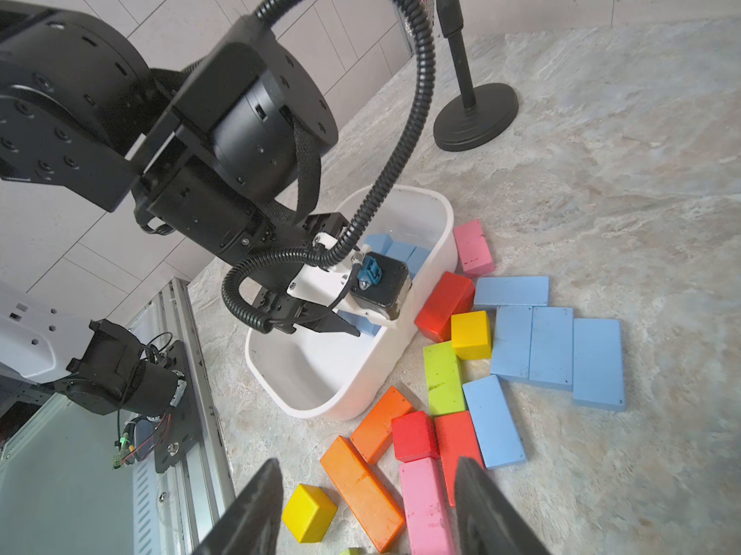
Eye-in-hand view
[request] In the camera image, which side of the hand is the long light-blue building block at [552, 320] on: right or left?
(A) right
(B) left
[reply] A
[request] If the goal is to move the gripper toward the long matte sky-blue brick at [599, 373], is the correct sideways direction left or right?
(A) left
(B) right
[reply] B
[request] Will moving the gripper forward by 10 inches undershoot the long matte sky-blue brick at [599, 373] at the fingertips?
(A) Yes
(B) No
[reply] B
